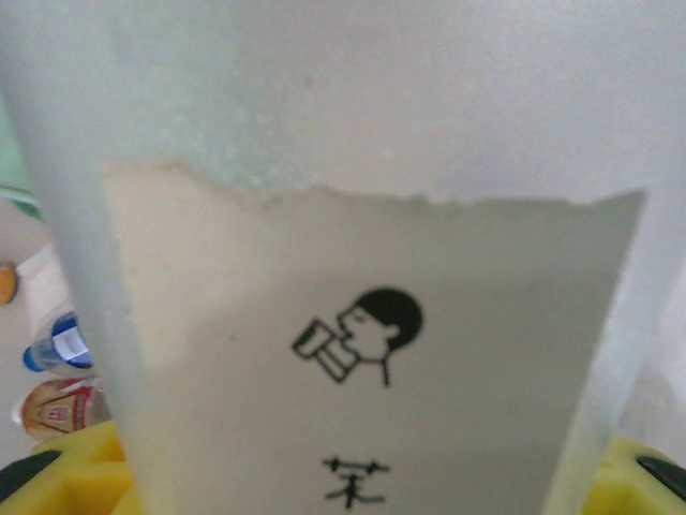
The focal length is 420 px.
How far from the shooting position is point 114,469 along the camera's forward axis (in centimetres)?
5.9

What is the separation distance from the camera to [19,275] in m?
0.497

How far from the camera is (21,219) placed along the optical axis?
50.9 cm

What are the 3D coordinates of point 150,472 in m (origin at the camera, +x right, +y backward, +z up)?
(-0.027, -0.059, -0.030)

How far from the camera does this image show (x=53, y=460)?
0.201ft

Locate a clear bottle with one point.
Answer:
(354, 268)

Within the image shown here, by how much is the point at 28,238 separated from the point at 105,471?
1.839 ft

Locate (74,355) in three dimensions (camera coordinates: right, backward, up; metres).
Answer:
(-0.237, -0.372, -0.087)

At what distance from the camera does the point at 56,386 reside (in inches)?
15.16

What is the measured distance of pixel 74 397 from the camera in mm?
362

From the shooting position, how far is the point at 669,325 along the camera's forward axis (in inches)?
9.67

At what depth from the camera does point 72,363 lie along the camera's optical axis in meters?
0.379
